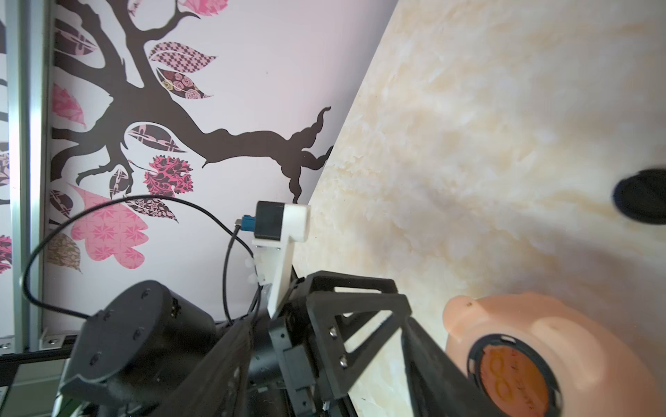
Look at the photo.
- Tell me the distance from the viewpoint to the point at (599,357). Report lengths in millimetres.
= 108
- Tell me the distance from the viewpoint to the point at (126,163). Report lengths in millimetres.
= 392
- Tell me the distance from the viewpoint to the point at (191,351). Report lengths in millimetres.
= 163
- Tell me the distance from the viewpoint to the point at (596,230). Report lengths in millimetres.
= 176
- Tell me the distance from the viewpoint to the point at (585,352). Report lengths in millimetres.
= 110
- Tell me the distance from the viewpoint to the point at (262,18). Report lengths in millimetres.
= 383
